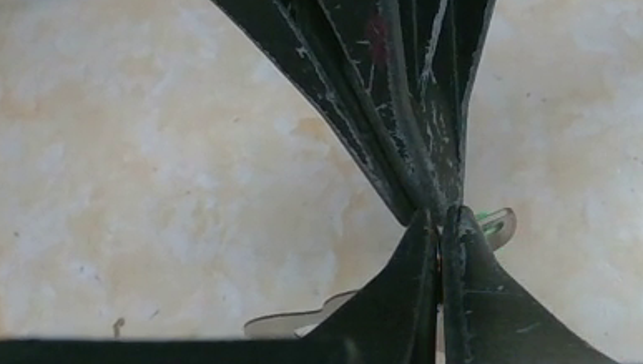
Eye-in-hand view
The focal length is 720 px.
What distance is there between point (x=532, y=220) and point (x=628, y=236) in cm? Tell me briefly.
Estimated: 4.6 cm.

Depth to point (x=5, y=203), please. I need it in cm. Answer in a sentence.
It's about 46.5 cm away.

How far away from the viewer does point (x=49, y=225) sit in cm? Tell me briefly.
Maybe 44.7 cm.

